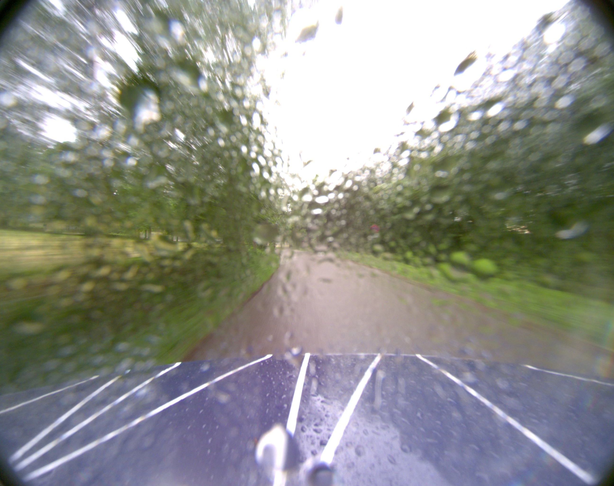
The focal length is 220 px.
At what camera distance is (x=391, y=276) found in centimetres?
1073

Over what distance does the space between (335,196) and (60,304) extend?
26755 millimetres

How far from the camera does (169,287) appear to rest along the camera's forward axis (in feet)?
23.6

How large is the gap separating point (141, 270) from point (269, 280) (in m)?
5.29

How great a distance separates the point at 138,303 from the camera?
513 cm

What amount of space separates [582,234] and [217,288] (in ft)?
49.2

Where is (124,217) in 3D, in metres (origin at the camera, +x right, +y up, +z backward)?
(-34.35, 5.23, -40.28)

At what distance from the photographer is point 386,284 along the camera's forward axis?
29.0ft

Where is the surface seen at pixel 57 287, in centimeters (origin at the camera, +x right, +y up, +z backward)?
(-649, -109, -559)

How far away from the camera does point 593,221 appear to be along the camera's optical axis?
8046 millimetres

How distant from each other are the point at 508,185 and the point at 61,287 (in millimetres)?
16807

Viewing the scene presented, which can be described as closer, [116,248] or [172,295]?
[172,295]

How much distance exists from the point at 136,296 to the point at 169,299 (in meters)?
0.78

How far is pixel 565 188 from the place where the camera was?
895cm

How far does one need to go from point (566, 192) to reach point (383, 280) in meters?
9.12

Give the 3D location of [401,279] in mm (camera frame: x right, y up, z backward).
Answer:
(4260, -1555, -9806)

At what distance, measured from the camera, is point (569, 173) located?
8460 mm

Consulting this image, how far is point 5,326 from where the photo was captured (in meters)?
2.86

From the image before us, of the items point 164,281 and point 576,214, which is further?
point 576,214

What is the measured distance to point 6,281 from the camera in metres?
4.86

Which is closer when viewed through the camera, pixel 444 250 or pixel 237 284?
pixel 237 284

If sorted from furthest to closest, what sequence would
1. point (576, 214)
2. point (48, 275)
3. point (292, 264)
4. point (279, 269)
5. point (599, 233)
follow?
point (292, 264) → point (279, 269) → point (576, 214) → point (599, 233) → point (48, 275)

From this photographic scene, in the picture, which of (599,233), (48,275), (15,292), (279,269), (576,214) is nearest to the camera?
(15,292)
